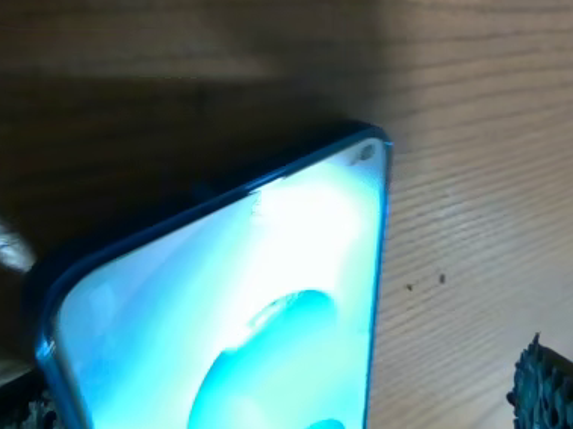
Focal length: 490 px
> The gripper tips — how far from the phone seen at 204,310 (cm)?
Approximately 2.5 cm.
